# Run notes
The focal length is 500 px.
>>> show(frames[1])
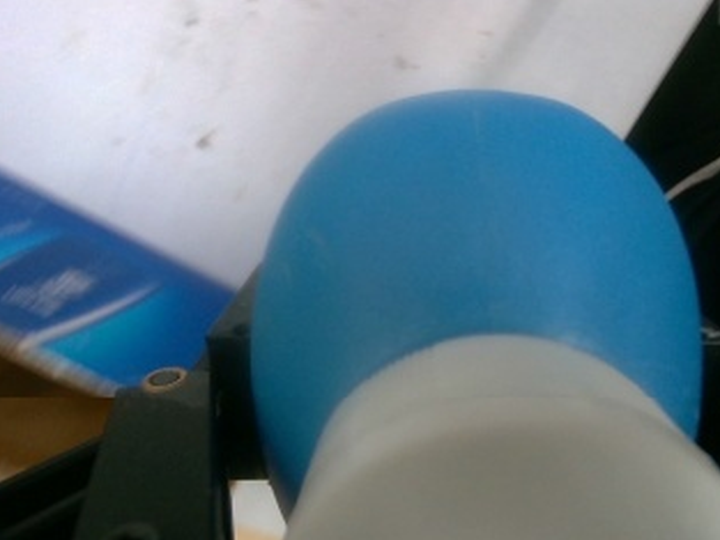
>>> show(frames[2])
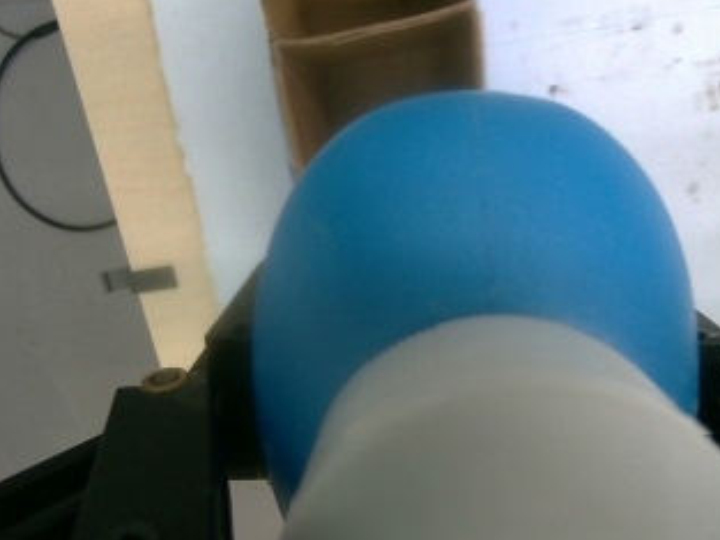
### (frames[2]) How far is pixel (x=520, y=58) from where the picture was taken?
15.0 inches

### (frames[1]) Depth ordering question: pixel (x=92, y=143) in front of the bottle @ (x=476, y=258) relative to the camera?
No

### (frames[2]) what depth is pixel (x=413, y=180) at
3.2 inches

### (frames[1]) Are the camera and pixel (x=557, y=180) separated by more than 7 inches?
No

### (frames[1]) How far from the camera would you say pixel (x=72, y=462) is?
3.2 inches

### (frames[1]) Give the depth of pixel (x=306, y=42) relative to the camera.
13.1 inches

